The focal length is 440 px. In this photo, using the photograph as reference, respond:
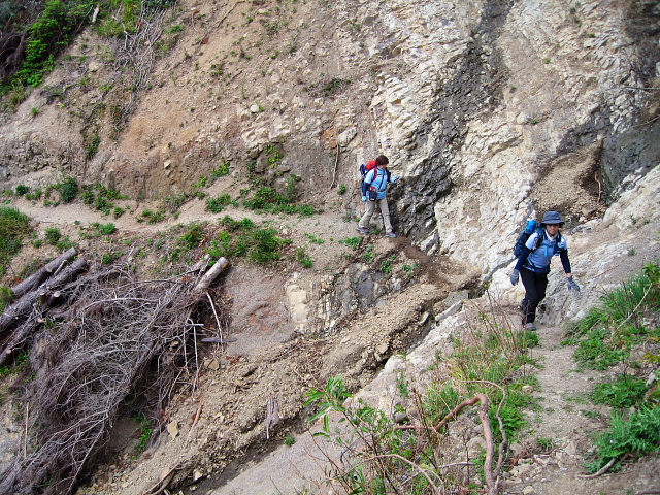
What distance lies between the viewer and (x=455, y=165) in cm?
827

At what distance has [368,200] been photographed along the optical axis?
8047 millimetres

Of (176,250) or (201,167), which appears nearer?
(176,250)

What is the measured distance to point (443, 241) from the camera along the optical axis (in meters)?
7.81

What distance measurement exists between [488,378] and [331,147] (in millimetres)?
6539

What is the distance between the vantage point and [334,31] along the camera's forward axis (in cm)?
1043

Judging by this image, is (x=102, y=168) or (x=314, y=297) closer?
(x=314, y=297)

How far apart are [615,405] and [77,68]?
13453 millimetres

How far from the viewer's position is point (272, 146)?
9.52 meters

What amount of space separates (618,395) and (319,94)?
8302 mm

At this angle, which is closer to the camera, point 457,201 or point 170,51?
point 457,201

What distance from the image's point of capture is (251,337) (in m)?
7.03

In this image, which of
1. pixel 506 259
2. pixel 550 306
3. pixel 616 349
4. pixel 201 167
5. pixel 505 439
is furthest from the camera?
pixel 201 167

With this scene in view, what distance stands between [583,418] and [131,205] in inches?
372

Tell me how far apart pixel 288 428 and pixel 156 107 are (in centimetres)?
848

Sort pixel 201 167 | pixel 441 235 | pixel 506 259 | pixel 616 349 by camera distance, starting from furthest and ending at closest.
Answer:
pixel 201 167
pixel 441 235
pixel 506 259
pixel 616 349

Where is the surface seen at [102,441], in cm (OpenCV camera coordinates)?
(-330, 282, 640)

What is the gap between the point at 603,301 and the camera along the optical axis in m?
4.53

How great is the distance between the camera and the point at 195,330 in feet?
23.2

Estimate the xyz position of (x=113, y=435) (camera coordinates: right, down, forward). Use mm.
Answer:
(-3252, 2833, 6637)

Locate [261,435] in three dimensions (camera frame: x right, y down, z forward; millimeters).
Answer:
(-887, 2435, 5703)

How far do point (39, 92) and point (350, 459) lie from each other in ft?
40.6

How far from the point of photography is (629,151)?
22.4 ft
